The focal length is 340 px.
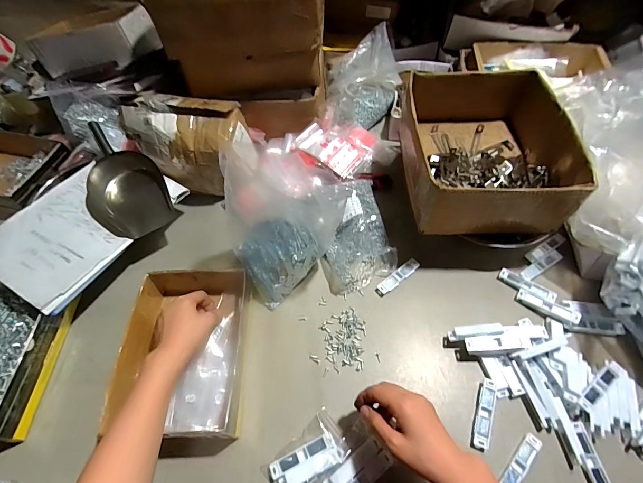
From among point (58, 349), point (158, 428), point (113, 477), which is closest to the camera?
point (113, 477)

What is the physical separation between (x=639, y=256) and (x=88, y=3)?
1.302m

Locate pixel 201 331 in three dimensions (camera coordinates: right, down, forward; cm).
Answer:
(-17.6, 13.2, 49.6)

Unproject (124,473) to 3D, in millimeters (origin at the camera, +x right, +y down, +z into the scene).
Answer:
(-201, 236, 343)

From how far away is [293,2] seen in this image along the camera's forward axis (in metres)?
0.590

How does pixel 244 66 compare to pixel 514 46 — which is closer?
pixel 244 66

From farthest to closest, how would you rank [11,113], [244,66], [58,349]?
[11,113], [244,66], [58,349]

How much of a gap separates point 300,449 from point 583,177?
1.920 ft

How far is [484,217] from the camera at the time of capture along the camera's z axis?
54.9cm

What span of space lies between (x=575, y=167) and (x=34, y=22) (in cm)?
133.0

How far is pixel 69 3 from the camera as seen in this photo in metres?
0.872

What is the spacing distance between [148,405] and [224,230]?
38.0cm

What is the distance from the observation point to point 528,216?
1.780 feet

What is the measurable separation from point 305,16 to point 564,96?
1.770 ft

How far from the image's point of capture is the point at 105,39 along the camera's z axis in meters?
0.775

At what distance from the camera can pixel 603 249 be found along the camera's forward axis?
580 mm

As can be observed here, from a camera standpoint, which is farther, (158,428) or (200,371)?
(200,371)

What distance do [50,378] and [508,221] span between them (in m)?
0.791

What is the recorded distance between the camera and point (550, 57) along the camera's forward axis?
0.810 metres

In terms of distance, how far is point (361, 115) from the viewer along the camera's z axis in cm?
82.4

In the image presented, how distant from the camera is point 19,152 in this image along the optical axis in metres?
0.907

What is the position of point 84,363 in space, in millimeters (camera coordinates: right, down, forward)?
(-405, 208, 576)

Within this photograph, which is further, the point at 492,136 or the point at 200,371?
the point at 492,136
